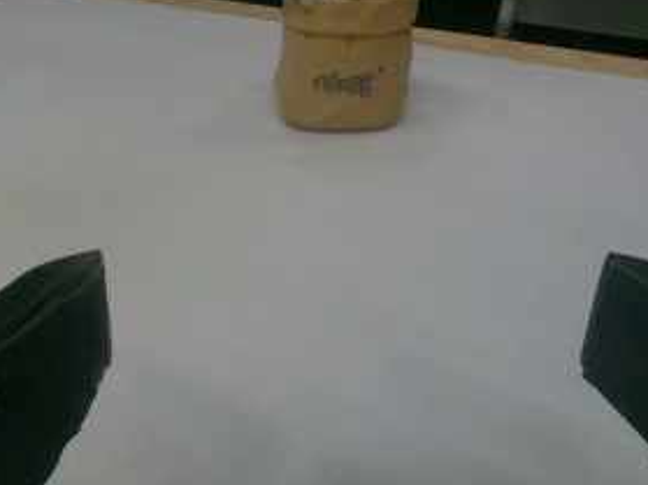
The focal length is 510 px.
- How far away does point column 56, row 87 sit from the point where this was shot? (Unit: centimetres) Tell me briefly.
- The depth of point column 56, row 87 is 36.5 cm.
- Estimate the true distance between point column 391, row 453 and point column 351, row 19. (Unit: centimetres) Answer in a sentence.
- The real-world distance between point column 391, row 453 and point column 351, row 19 is approximately 21.1 cm.
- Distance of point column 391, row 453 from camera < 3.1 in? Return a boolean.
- False
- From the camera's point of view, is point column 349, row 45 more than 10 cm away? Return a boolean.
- True
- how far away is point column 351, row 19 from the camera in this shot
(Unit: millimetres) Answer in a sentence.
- The camera sees point column 351, row 19 at a depth of 264 mm.
